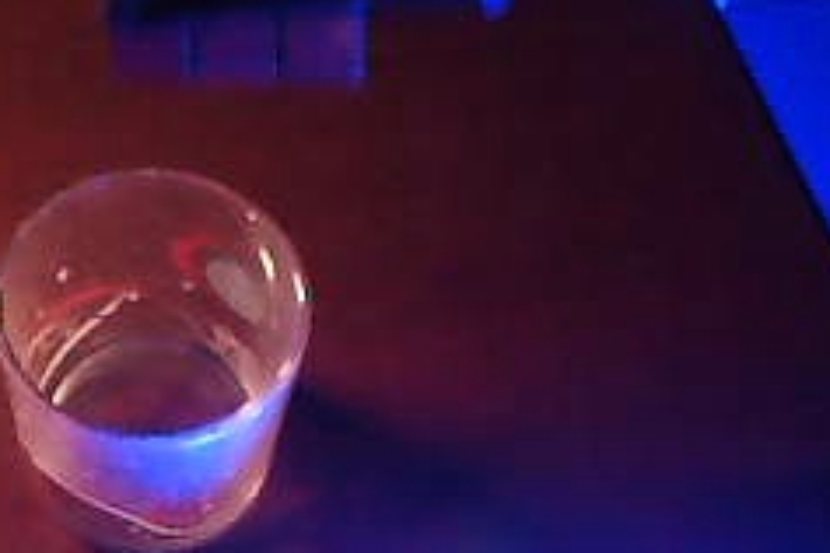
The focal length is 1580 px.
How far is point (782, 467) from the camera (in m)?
0.48
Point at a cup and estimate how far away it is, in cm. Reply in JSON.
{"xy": [152, 295], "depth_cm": 45.5}
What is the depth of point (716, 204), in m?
0.53
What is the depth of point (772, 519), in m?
0.47
